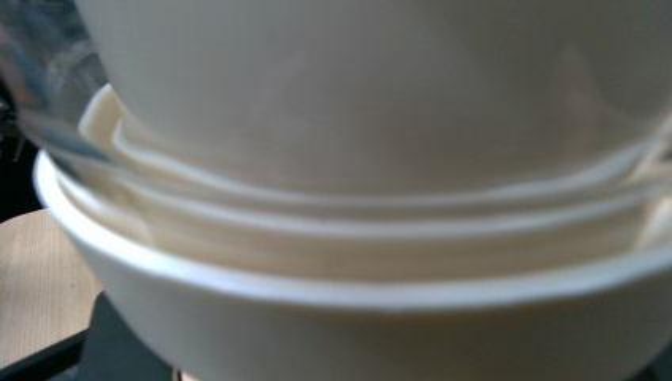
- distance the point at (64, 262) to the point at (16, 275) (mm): 34
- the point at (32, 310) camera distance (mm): 255
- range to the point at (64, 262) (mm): 297
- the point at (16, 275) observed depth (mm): 287
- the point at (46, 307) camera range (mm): 256
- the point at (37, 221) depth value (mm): 352
